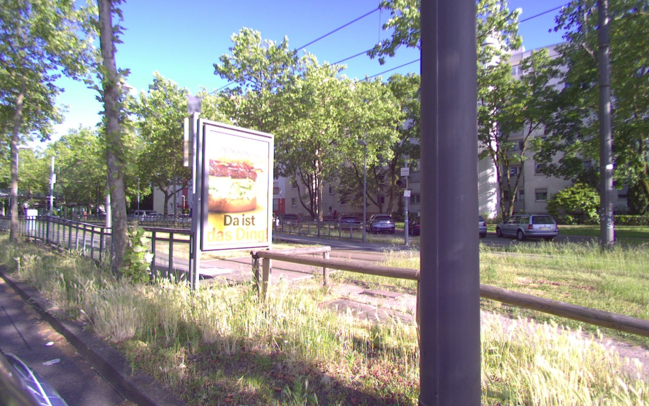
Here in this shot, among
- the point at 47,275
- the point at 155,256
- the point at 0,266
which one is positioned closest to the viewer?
the point at 155,256

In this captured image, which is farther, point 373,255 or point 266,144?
point 373,255

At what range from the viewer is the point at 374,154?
3052 cm

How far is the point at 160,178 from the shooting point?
5597 cm

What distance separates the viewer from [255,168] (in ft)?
19.8

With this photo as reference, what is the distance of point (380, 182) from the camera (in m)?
45.9

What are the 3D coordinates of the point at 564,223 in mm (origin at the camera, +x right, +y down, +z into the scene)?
(21918, 1855, 32911)

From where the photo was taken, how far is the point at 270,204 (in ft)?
20.3

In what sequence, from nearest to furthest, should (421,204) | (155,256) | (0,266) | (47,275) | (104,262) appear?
(155,256) → (47,275) → (104,262) → (0,266) → (421,204)

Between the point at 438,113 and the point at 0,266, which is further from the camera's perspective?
the point at 0,266

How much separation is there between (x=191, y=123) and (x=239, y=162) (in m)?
2.76

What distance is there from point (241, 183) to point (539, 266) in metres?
7.93

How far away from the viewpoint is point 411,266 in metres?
8.87

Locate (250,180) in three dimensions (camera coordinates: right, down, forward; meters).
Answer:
(-1.23, -0.37, 5.93)

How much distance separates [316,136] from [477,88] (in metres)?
25.1

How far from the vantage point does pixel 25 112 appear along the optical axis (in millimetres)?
16677

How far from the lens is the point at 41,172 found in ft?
176

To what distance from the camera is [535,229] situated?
62.5 feet

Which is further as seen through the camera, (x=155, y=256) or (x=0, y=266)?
(x=0, y=266)

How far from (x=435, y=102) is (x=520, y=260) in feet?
31.4

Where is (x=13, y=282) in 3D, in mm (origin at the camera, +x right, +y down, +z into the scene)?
(-6007, 1497, 6767)

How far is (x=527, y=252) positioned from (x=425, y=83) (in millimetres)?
9884

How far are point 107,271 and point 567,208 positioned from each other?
36.8 m
